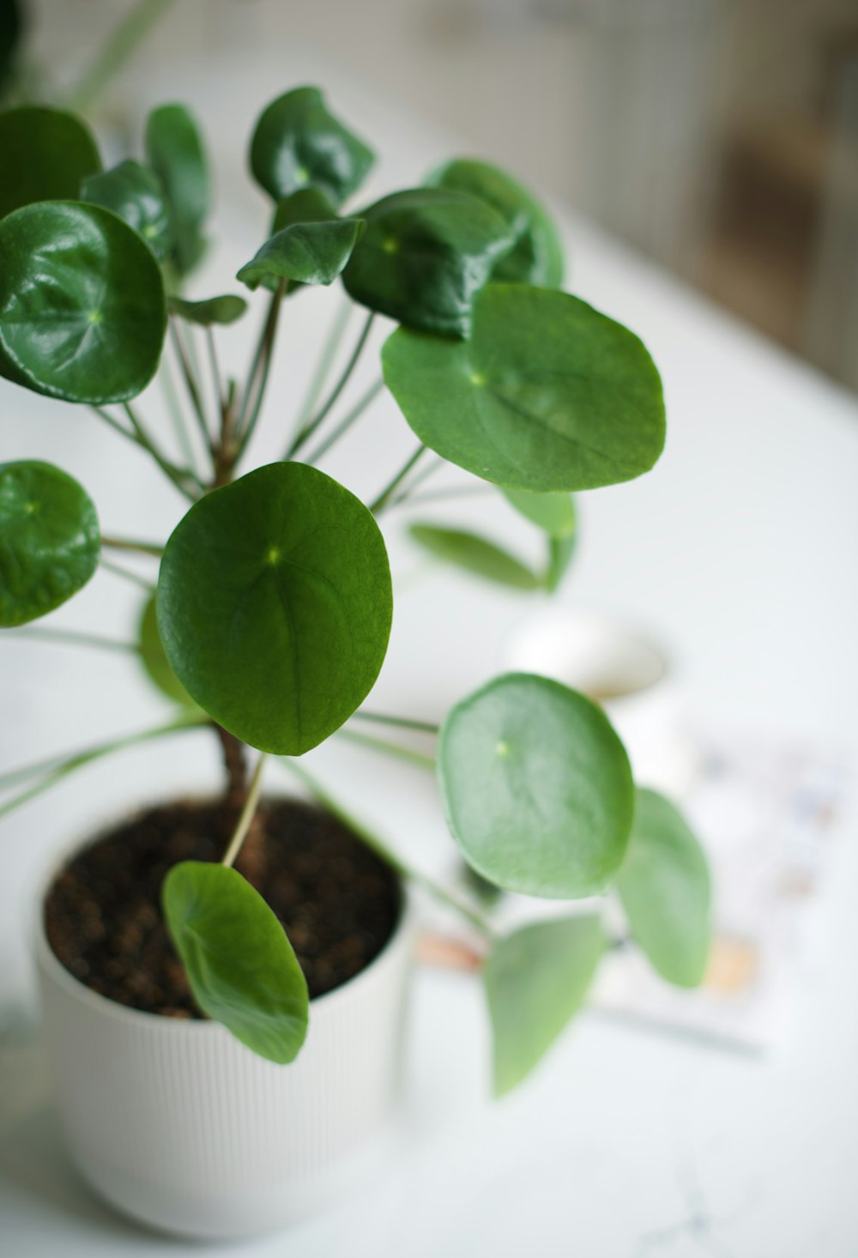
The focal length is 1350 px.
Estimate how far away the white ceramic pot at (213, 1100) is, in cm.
56.9
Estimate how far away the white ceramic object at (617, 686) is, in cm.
92.2
